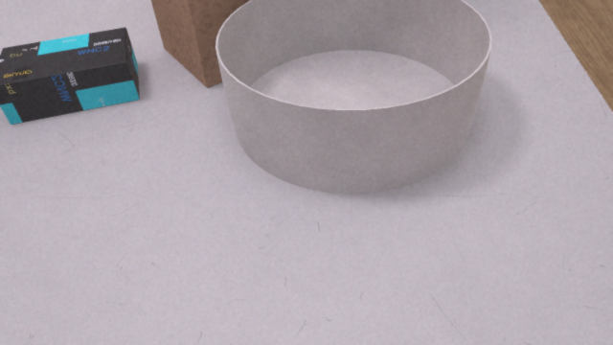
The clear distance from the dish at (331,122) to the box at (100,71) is 6.3cm.
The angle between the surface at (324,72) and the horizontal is 0°.
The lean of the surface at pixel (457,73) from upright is 4°.
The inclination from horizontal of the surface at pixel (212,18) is 90°.
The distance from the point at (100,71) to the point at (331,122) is 16.2cm.
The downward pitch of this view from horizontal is 43°.
